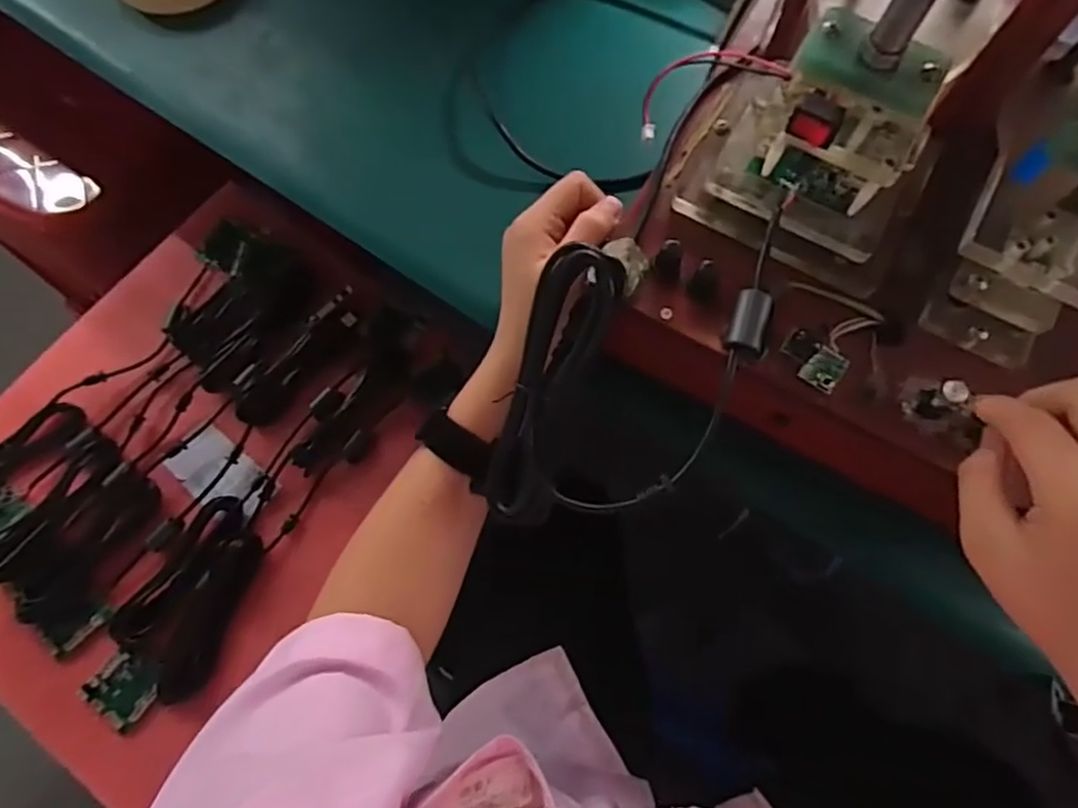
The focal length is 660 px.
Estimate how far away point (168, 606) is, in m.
0.573
